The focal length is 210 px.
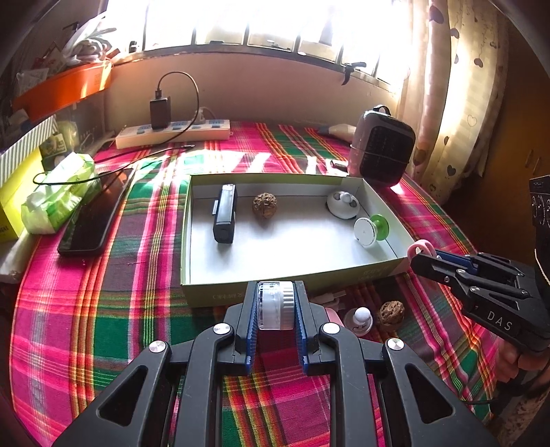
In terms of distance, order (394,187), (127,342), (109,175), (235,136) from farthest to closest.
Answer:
(235,136) > (394,187) > (109,175) > (127,342)

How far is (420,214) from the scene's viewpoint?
1.077 ft

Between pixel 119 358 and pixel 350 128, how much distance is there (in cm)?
62.6

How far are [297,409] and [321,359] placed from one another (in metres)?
0.093

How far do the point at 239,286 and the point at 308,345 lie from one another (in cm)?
8.2

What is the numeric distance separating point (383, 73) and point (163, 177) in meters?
0.734

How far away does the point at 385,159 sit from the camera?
12.27 inches

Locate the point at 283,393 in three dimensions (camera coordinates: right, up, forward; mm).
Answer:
(6, -114, 120)

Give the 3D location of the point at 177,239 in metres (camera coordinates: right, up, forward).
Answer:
(-0.099, -0.006, 0.201)

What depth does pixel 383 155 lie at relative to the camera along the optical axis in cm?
30.8

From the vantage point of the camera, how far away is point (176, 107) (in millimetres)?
446

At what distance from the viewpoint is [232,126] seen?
0.466m

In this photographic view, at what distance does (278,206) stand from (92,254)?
227 mm

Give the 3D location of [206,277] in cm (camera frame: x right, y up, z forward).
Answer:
(-5.9, -3.8, 17.5)

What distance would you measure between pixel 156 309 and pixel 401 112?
709 millimetres

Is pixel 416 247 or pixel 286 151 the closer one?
pixel 416 247

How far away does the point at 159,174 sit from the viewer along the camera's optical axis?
0.278m

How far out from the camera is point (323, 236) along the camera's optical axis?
23.8 cm

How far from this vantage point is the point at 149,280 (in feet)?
0.539

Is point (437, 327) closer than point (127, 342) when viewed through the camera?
No

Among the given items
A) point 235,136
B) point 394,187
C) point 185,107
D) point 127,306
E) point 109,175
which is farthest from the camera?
point 185,107

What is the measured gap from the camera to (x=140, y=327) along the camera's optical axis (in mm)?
133

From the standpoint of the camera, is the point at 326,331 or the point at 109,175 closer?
the point at 326,331
